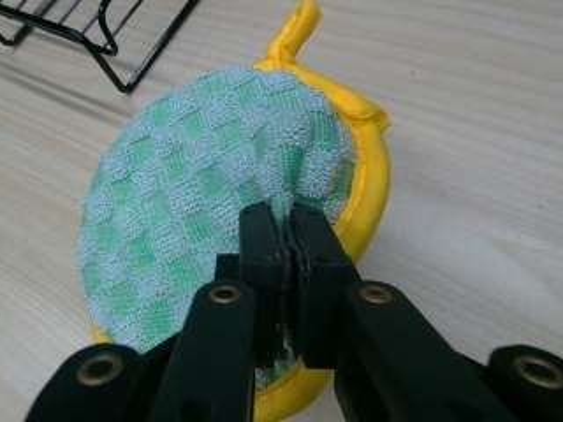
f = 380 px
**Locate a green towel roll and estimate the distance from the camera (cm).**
This photo doesn't show any green towel roll.

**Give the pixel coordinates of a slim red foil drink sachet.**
I can't find the slim red foil drink sachet in this picture.

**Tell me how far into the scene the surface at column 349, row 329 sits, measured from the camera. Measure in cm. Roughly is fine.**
That's 7 centimeters.

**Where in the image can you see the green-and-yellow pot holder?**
column 217, row 203

